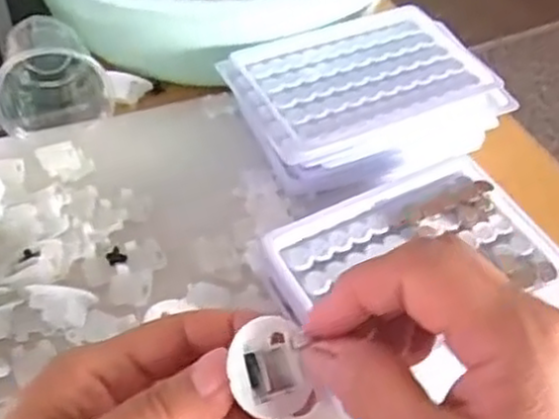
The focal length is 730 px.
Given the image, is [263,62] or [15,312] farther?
[263,62]

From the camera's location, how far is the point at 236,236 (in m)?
0.394

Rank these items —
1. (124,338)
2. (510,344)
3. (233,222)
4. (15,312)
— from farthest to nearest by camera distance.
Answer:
1. (233,222)
2. (15,312)
3. (124,338)
4. (510,344)

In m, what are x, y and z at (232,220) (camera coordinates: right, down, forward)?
(-0.025, 0.006, 0.402)

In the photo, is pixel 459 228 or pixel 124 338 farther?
pixel 459 228

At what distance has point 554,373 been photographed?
19.3 centimetres

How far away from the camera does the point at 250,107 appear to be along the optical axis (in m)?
0.412

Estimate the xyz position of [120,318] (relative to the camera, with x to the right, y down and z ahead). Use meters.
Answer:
(-0.077, 0.053, 0.357)

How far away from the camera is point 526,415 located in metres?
0.191

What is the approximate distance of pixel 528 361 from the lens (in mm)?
192

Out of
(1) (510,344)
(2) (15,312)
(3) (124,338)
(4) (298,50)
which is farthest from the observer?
(4) (298,50)

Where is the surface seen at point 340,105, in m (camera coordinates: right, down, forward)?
(0.034, -0.057, 0.403)

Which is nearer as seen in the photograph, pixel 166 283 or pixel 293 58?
pixel 166 283

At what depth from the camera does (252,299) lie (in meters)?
0.369

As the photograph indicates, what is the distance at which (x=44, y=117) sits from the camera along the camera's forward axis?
435 millimetres

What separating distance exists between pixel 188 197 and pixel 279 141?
0.218 feet

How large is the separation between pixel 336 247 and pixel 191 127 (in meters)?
0.143

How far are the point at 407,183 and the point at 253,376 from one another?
0.186 meters

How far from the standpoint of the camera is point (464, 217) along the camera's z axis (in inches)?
14.54

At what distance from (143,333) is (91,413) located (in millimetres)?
31

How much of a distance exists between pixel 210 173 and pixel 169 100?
0.095 metres

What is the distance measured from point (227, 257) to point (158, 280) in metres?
0.037

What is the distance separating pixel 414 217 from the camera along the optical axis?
36.8 centimetres
